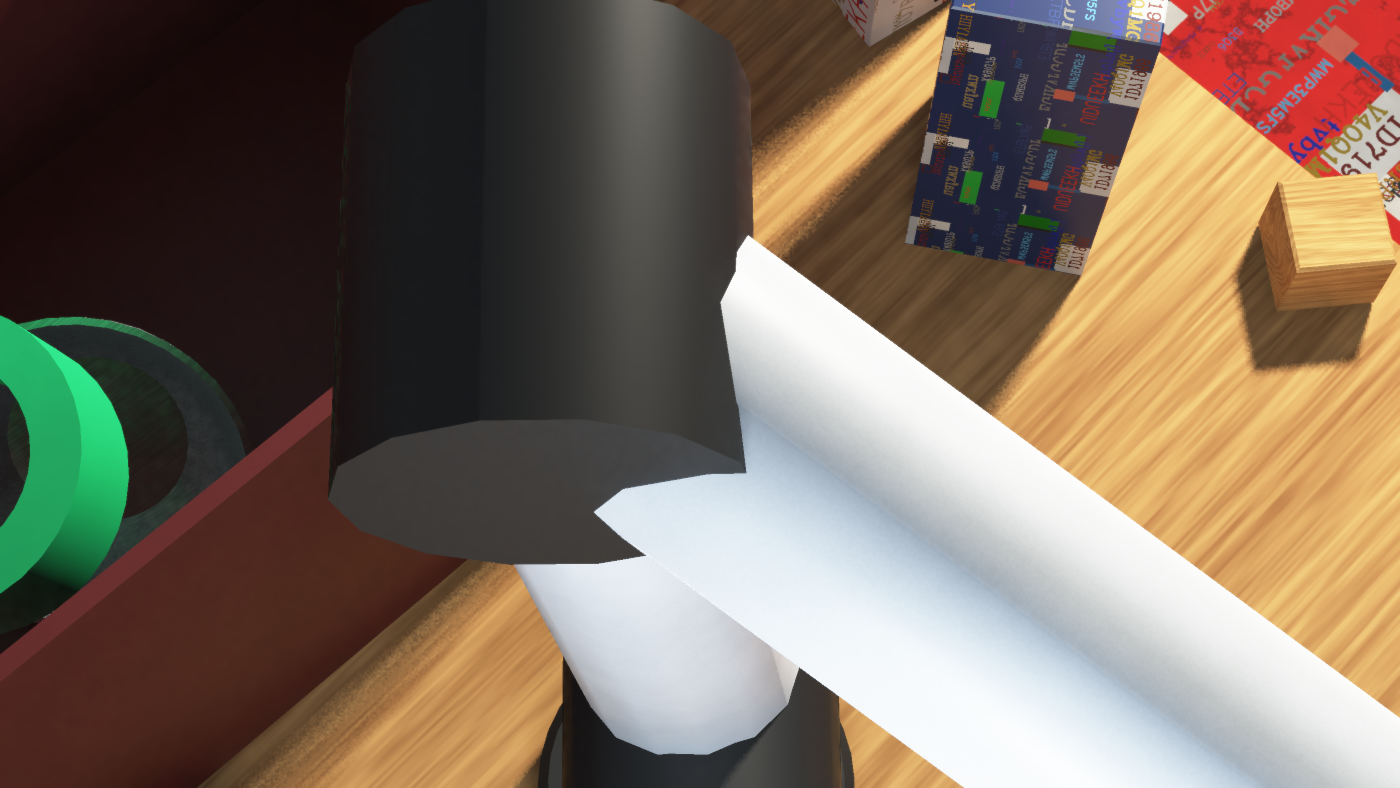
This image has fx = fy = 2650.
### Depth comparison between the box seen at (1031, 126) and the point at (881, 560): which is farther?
The box seen at (1031, 126)

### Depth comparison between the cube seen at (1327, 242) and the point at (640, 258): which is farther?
The cube seen at (1327, 242)

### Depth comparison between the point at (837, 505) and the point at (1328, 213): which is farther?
The point at (1328, 213)

